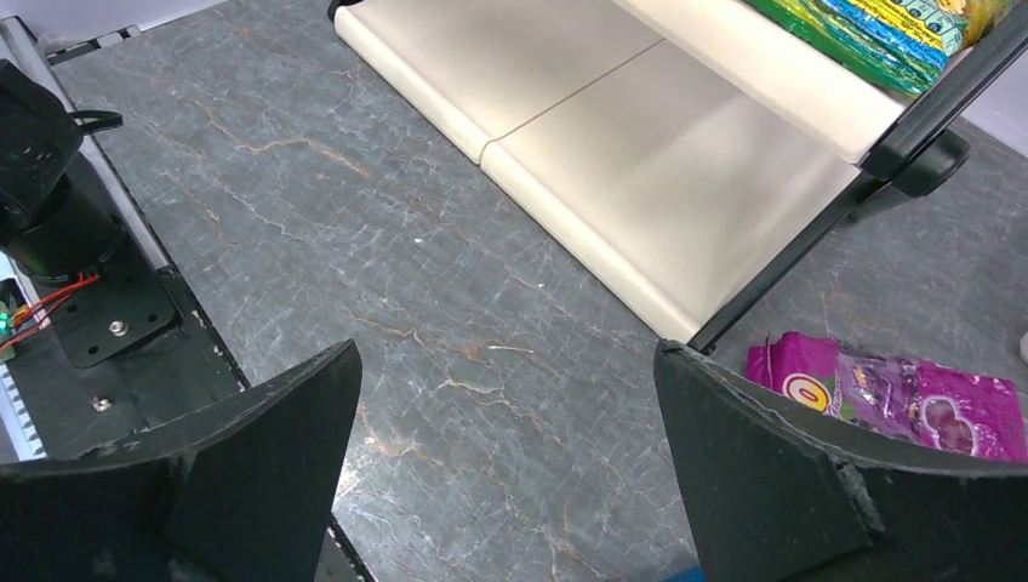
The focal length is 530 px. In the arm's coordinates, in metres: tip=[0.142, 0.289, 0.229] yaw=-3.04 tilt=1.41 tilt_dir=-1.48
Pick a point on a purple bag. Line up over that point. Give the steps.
Purple bag: pixel (923, 403)
Going straight down, the gripper lands at: (488, 486)
Error right in the image ≈ 0.274 m
Error up in the image ≈ 0.042 m
Image right, in the arm's axes = (cos(yaw), sin(yaw)) = (cos(-3.04), sin(-3.04)) = (-0.995, -0.101)
Image up, in the arm's axes = (-sin(yaw), cos(yaw)) = (0.101, -0.995)
Move = error right * image right + error up * image up = 0.274 * (-0.995, -0.101) + 0.042 * (0.101, -0.995) = (-0.268, -0.069) m
Goal = tip + move = (0.142, 0.289) + (-0.268, -0.069) = (-0.126, 0.220) m
Length of the move = sqrt((-0.268)^2 + (-0.069)^2) = 0.277 m
Lined up to begin with (within 0.02 m)? 0.277 >= 0.02, so no
